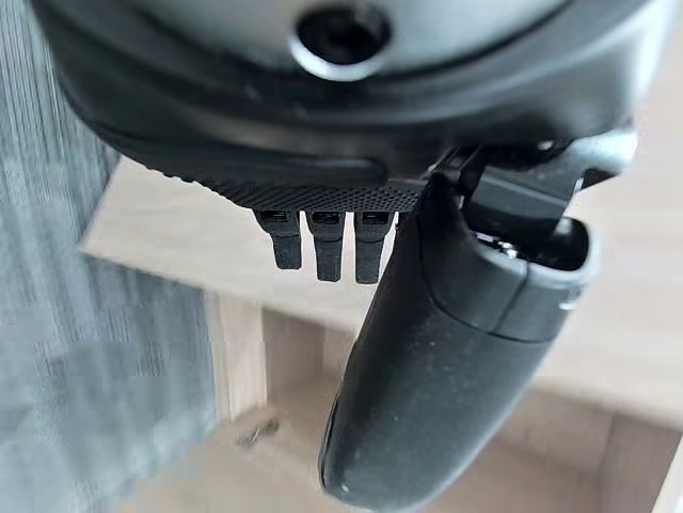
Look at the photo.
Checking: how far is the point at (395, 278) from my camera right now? Somewhere near 6.7 cm.
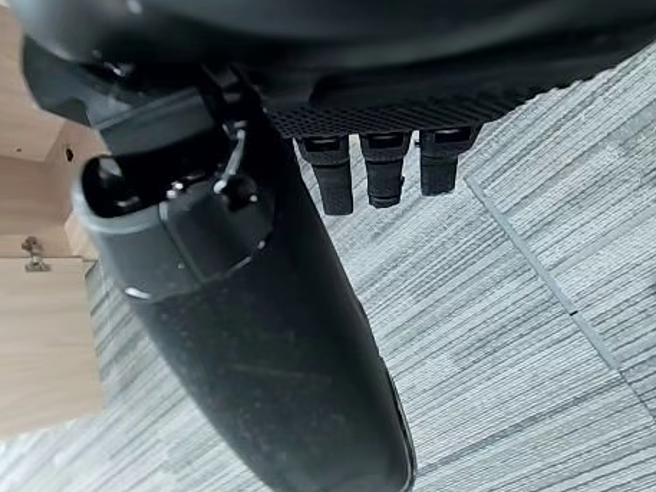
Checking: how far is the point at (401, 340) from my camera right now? Somewhere near 65.3 cm.
